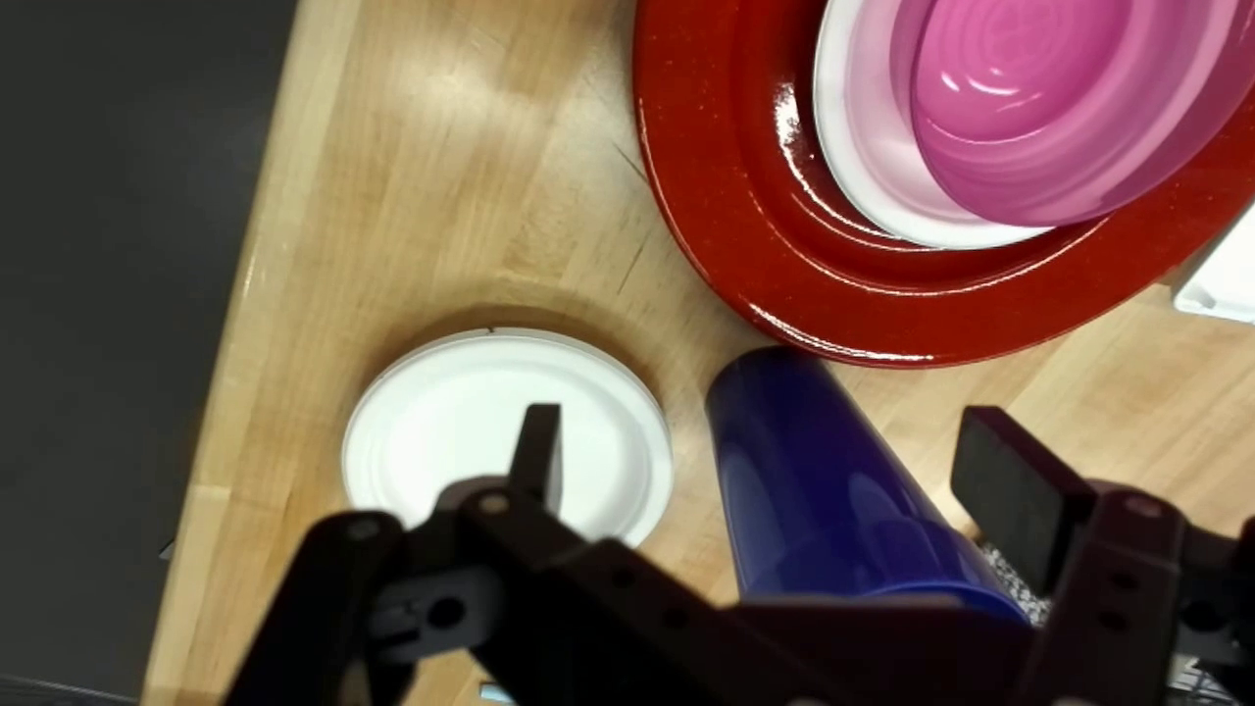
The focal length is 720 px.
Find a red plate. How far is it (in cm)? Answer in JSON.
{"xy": [874, 300], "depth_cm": 30.8}
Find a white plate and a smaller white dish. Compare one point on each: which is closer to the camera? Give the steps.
White plate: pixel (437, 418), depth ≈ 33.1 cm
Smaller white dish: pixel (874, 158), depth ≈ 27.6 cm
Depths: 27.6 < 33.1
Answer: smaller white dish
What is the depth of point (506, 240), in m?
0.297
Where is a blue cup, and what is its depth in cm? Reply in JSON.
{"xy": [838, 530], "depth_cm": 22.8}
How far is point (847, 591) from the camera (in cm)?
20.7
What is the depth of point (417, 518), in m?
0.356
